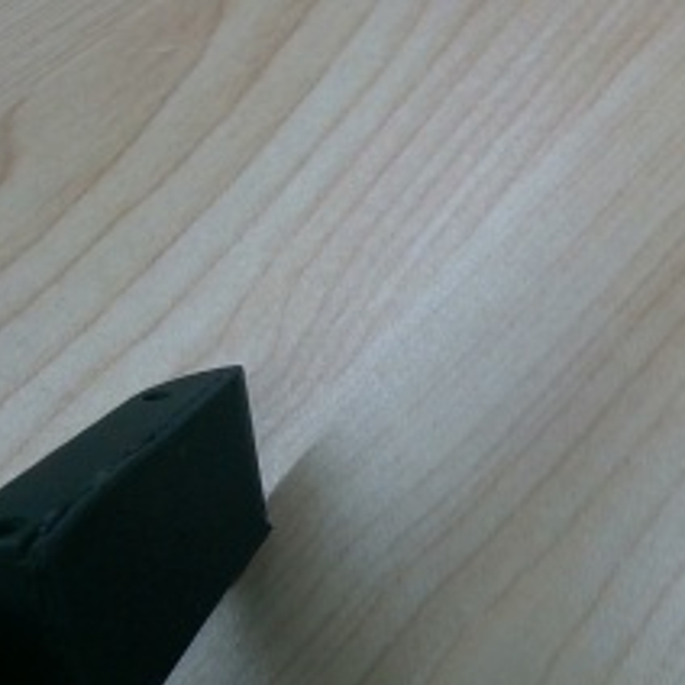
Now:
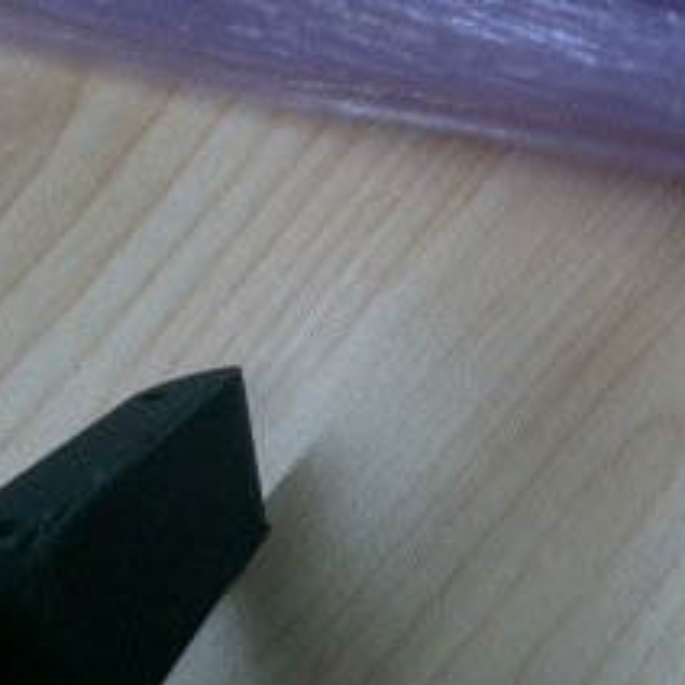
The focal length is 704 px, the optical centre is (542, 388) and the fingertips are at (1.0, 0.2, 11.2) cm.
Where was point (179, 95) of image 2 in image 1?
[318, 6]
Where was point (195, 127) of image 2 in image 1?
[336, 36]
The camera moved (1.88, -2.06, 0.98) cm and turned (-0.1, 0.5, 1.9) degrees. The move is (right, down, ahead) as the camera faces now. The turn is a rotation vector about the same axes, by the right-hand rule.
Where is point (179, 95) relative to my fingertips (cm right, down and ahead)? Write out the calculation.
In image 1: (318, 6)
Lens distortion: small
With the camera's turn undone = (318, 6) rotated by (0.1, -0.5, -1.9) degrees = (298, 11)
Disparity in x = 298 - 179 = 119 px
Pixels from centre = 298 - 542 = -244 px
Depth = (focal length * move right - pixels from centre * move ahead) / disparity = (704 * 1.88 - (-244) * 0.98) / 119 = (1323.52 - (-239.12)) / 119 = 1562.64 / 119 = 13.1 cm
Right of the camera = (x - centre x) * depth / focal length = (179 - 542) * 13.1 / 704 = -6.8 cm
Down from the camera = (y - centre y) * depth / focal length = (95 - 388) * 13.1 / 704 = -5.5 cm
Offset = (right, down, depth) - fingertips = (-6.8, -5.5, 13.1) - (1.0, 0.2, 11.2) = (-7.8, -5.7, 1.9) cm
Between the fingers? no
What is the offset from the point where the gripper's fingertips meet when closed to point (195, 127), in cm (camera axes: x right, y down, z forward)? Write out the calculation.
In image 1: (336, 36)
Lens distortion: small
With the camera's turn undone = (336, 36) rotated by (0.1, -0.5, -1.9) degrees = (317, 41)
Disparity in x = 317 - 195 = 122 px
Pixels from centre = 317 - 542 = -225 px
Depth = (focal length * move right - pixels from centre * move ahead) / disparity = (704 * 1.88 - (-225) * 0.98) / 122 = (1323.52 - (-220.5)) / 122 = 1544.02 / 122 = 12.7 cm
Right of the camera = (x - centre x) * depth / focal length = (195 - 542) * 12.7 / 704 = -6.3 cm
Down from the camera = (y - centre y) * depth / focal length = (127 - 388) * 12.7 / 704 = -4.7 cm
Offset = (right, down, depth) - fingertips = (-6.3, -4.7, 12.7) - (1.0, 0.2, 11.2) = (-7.3, -4.9, 1.5) cm
Between the fingers? no
